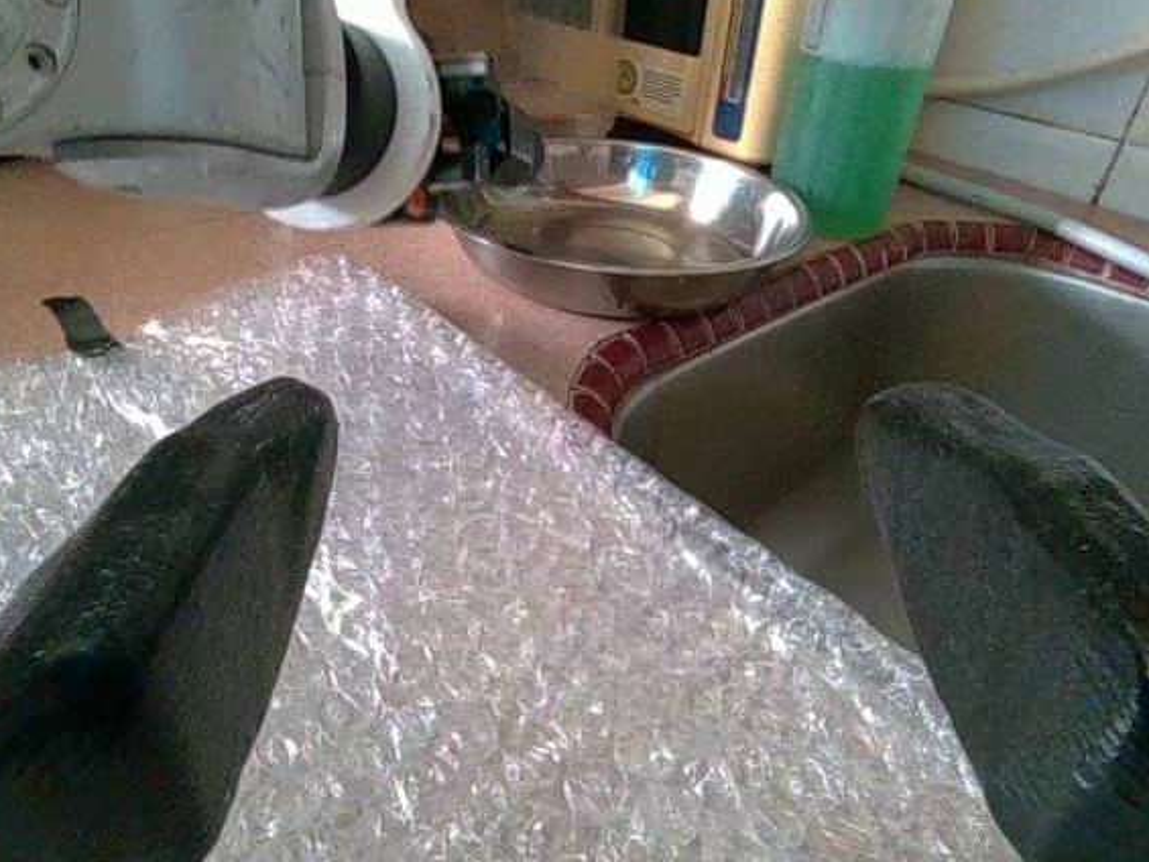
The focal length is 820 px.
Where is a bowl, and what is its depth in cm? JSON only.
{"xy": [625, 230], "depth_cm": 38.5}
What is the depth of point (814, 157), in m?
0.379
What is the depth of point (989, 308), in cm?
41.3
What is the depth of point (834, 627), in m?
0.164
